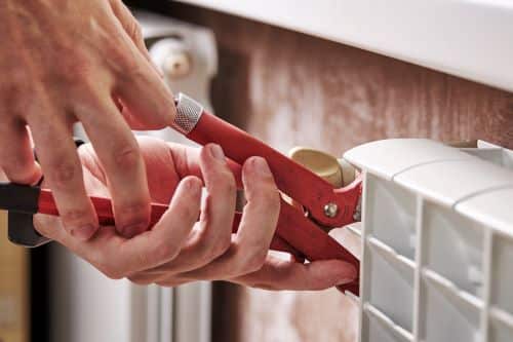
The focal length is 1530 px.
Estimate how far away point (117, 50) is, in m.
0.809
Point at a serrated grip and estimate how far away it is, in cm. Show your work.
Pixel: (187, 114)
Edge pixels: (185, 134), (187, 96)
Apparent size = √((187 - 185)² + (134 - 96)²) = 38 px
Actual size ≈ 2.1 cm
Distance from the camera = focal length · actual size / apparent size = 1530 · 2.1 / 38 = 84.6 cm
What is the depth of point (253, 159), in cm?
84.0
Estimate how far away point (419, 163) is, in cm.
79.9
